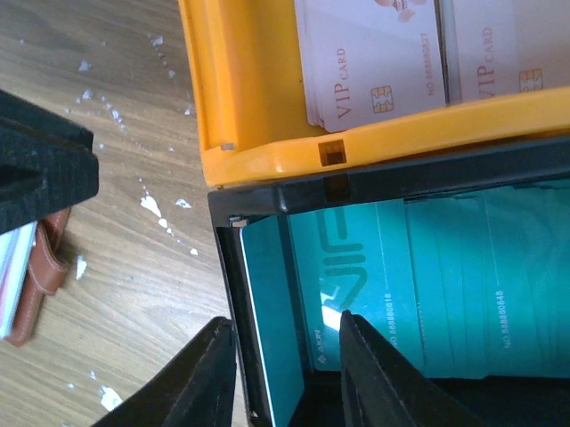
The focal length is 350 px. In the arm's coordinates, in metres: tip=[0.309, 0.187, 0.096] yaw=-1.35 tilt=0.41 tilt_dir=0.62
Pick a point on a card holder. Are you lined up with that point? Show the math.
Card holder: pixel (46, 270)
Where the gripper would land: (314, 269)
Gap right in the picture ~ -0.147 m
Gap up in the picture ~ -0.004 m
Picture right, in the arm's axes = (cos(yaw), sin(yaw)) = (cos(-1.35), sin(-1.35)) = (0.219, -0.976)
Picture up, in the arm's axes = (-sin(yaw), cos(yaw)) = (0.976, 0.219)
Move = gap right * picture right + gap up * picture up = -0.147 * (0.219, -0.976) + (-0.004) * (0.976, 0.219) = (-0.036, 0.143) m
Goal = tip + move = (0.309, 0.187) + (-0.036, 0.143) = (0.273, 0.330) m
Distance to move = sqrt((-0.036)**2 + 0.143**2) = 0.147 m
Lined up (within 0.02 m)? 0.147 >= 0.02, so no
